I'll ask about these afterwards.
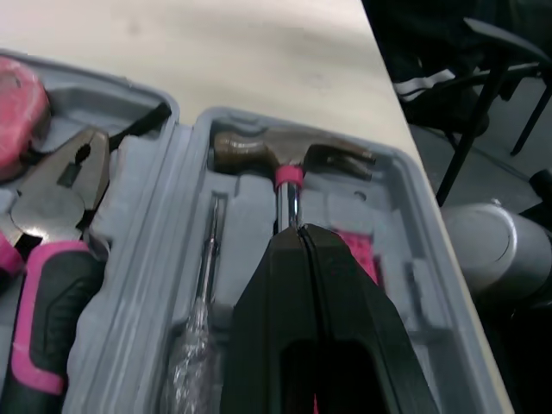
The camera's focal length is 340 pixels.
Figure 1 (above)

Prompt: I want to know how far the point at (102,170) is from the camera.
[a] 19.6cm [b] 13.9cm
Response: [b]

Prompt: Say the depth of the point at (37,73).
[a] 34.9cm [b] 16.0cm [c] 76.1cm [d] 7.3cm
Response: [b]

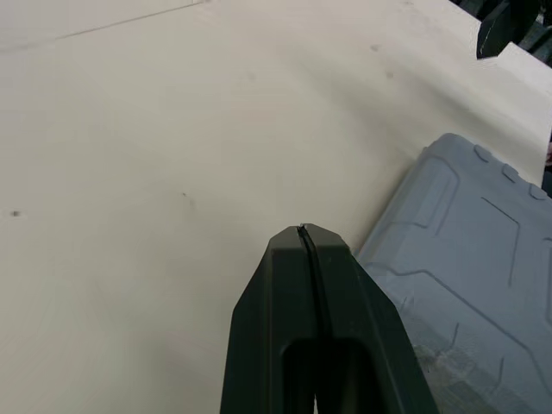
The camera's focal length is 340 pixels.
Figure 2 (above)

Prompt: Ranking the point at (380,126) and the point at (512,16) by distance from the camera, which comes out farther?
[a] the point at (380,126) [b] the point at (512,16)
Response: [a]

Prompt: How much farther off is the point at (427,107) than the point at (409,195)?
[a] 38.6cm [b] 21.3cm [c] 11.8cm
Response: [c]

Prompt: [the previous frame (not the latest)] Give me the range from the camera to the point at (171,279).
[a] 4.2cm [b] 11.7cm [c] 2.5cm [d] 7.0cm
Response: [b]

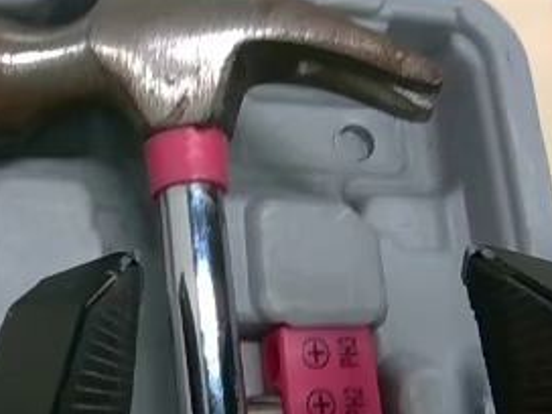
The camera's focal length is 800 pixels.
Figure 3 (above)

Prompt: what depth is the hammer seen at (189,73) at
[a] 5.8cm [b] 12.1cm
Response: [b]

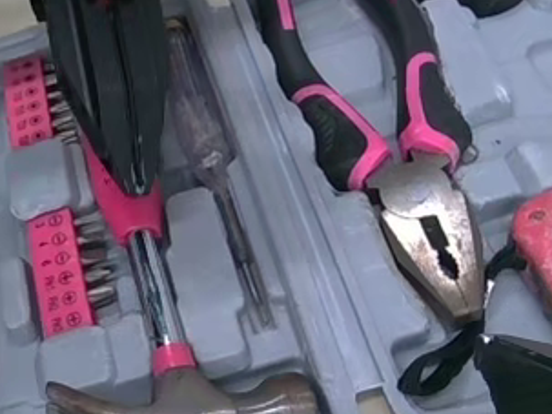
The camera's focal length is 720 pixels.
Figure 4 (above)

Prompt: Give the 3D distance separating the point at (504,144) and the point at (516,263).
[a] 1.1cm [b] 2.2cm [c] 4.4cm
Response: [c]

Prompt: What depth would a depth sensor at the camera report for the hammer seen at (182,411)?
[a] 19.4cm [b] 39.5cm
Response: [a]

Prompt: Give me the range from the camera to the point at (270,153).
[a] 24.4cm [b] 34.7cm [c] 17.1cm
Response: [a]

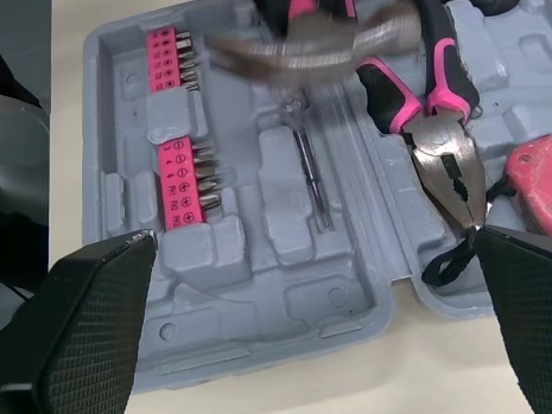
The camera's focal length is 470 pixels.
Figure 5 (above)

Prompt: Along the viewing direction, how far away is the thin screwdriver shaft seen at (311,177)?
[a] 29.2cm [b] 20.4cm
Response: [b]

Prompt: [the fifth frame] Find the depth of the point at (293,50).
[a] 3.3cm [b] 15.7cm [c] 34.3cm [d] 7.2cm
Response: [b]

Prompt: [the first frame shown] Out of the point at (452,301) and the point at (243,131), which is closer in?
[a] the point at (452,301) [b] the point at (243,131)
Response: [a]

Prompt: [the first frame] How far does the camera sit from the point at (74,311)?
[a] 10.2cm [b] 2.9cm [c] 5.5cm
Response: [a]

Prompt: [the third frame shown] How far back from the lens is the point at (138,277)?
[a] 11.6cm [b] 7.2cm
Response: [a]

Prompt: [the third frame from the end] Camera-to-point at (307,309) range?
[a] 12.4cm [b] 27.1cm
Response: [a]

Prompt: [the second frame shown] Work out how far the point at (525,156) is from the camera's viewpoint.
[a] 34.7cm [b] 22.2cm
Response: [a]

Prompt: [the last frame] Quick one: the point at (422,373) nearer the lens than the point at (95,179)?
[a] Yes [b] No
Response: [a]

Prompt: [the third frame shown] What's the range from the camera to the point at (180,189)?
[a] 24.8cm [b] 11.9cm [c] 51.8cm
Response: [b]

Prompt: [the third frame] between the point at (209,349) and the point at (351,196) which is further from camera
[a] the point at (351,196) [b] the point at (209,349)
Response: [a]

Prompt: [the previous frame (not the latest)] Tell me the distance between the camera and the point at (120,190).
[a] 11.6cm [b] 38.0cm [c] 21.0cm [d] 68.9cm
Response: [c]

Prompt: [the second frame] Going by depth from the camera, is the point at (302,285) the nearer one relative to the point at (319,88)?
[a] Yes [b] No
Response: [a]

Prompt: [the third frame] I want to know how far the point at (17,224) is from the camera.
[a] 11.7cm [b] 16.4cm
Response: [a]

